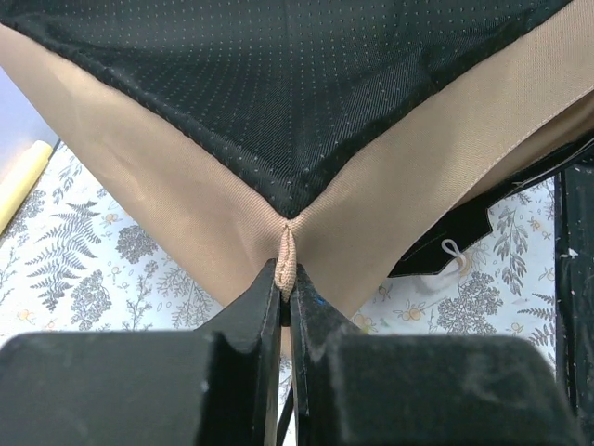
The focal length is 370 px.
For this image, is the surface at (96, 294) less than 910 millimetres away from the camera?
yes

Please report the distance between the lens and the surface at (230, 290). No need to be exact. Spell it out.
one hundred ninety-two millimetres

If I'm looking through this camera, how far away is the surface at (218, 59)? No need to be exact. Spell it out.
two hundred seven millimetres

